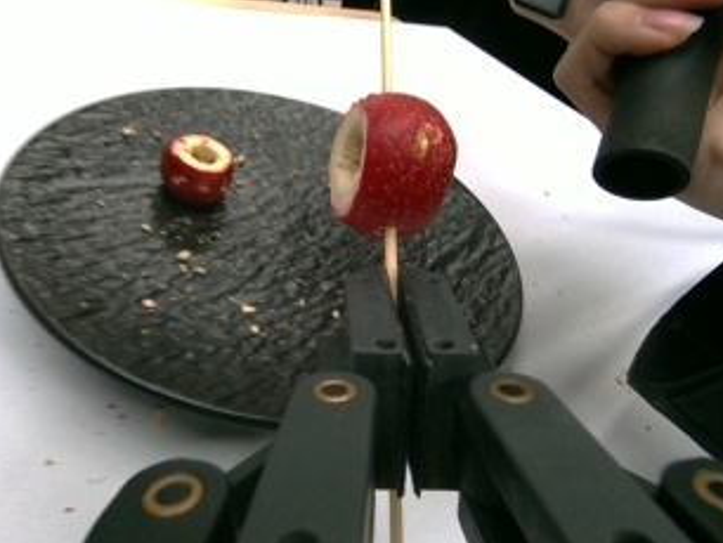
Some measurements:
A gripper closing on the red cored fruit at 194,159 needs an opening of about 29 mm.
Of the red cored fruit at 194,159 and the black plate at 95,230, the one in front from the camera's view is the black plate.
